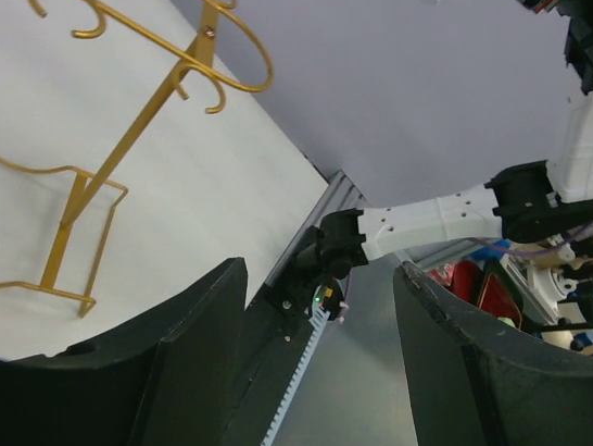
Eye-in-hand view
Can you tell how far point [316, 318] is from the camera? Answer: About 70.4 centimeters.
Any idea how far the rack at [131, 136] is from point [409, 37]? Answer: Roughly 57.7 centimeters in a straight line.
Compare the depth of the rack at [131, 136] and point [521, 263]; which is closer to the camera? Answer: The rack at [131, 136] is closer to the camera.
Tell me the distance from the viewpoint to point [133, 158]. Answer: 60.3 centimeters from the camera.
Looking at this photo, what's the depth of point [409, 37]? Answer: About 73.9 centimeters from the camera.
I'm trying to tell which is farther from the camera, point [551, 128] or point [442, 438]. Answer: It would be point [551, 128].
